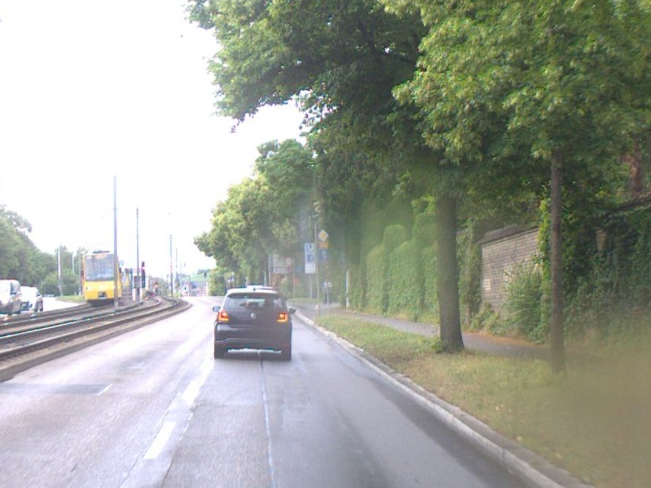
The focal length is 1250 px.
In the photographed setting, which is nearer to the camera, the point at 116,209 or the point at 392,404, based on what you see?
the point at 392,404

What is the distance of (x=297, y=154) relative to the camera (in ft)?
240

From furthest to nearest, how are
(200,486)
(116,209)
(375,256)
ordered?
(116,209), (375,256), (200,486)

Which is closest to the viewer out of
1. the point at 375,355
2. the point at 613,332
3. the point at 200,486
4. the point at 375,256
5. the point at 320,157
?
the point at 200,486

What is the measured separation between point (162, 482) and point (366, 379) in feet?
34.2

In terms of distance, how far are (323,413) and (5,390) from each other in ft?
16.1

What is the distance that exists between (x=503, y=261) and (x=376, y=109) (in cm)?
1177

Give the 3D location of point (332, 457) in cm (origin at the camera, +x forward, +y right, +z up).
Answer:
(1088, 6, -177)

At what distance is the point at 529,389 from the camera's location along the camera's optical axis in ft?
47.8

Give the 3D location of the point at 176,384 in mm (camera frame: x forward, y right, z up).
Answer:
(18204, -2182, -1958)

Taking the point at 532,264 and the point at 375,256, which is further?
the point at 375,256

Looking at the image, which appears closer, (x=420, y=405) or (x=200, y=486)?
(x=200, y=486)

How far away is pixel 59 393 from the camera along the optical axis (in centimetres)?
1658

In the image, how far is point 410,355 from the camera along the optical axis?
73.0ft

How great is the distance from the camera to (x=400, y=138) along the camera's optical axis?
71.8 feet

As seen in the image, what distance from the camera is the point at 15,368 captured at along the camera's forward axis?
21.1 meters

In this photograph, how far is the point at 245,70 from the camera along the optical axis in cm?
2242

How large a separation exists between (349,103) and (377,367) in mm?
5126

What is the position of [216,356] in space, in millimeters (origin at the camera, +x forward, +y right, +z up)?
(24953, -2170, -2140)

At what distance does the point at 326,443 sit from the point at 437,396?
4270 mm

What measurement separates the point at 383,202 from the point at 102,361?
38516 millimetres

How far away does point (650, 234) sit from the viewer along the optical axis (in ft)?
70.9

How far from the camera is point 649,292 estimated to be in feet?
71.5
